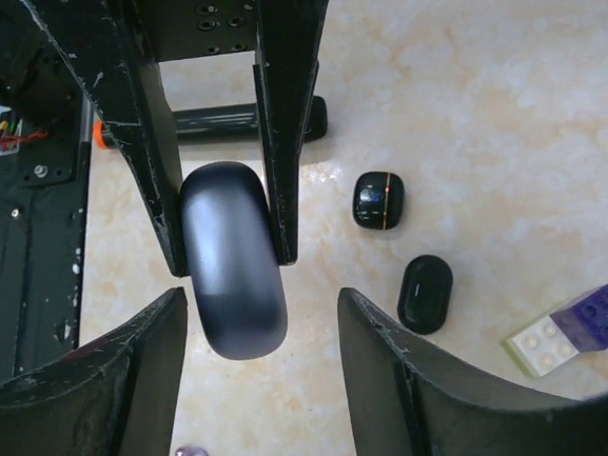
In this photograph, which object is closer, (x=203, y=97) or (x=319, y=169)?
(x=319, y=169)

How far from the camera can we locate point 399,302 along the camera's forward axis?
382 millimetres

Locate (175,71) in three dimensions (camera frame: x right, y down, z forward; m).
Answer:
(-0.145, -0.177, 0.507)

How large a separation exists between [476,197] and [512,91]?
0.11 m

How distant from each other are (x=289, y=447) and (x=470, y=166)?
294mm

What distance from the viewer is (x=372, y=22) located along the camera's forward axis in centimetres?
48.6

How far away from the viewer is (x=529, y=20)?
46.0cm

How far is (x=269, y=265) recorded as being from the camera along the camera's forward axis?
0.13 metres

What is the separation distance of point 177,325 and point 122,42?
0.08m

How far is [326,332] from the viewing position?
1.314 feet

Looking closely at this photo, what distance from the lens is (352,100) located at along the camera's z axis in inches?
18.23

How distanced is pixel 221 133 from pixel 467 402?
1.337 ft

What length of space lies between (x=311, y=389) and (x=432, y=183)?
0.700ft

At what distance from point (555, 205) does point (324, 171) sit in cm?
20.5

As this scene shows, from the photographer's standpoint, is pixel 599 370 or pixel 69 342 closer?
pixel 599 370

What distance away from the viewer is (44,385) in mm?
70

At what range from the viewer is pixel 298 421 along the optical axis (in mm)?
382

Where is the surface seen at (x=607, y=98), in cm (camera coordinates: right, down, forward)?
(27.2, -11.6, 42.6)

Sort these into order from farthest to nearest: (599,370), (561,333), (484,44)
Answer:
(484,44), (599,370), (561,333)

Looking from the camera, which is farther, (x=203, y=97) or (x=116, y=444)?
(x=203, y=97)

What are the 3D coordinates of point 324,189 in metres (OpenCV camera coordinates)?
(0.018, -0.037, 0.440)

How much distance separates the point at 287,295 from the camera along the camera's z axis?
41.5 centimetres

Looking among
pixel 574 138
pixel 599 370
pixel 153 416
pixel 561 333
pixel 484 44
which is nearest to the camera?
pixel 153 416
